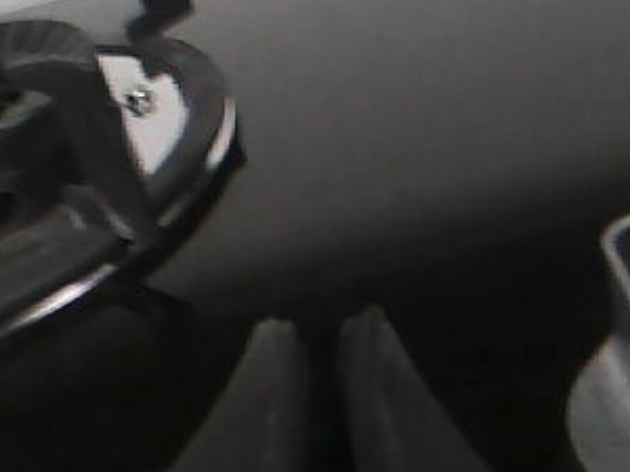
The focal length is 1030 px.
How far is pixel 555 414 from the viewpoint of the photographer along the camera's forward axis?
189 mm

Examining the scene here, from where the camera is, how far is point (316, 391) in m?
0.10

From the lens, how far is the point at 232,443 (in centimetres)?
8.5

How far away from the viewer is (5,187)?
0.28 metres

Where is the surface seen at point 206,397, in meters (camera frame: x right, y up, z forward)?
(-0.022, -0.032, 0.217)

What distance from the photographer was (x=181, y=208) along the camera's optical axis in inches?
11.02

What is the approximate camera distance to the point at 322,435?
98 millimetres

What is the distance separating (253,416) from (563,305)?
0.444 feet

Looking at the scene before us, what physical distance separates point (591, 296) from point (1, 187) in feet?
0.51

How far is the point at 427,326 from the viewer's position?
218mm

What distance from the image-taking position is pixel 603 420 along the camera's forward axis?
162 millimetres

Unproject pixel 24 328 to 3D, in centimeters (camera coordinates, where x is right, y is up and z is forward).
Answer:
(-7.0, -2.2, 25.3)

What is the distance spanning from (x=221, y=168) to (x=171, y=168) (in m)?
0.02

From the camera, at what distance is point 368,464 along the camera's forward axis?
0.08 meters

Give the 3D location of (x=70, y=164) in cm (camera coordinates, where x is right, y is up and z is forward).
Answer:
(-6.8, 2.0, 28.6)
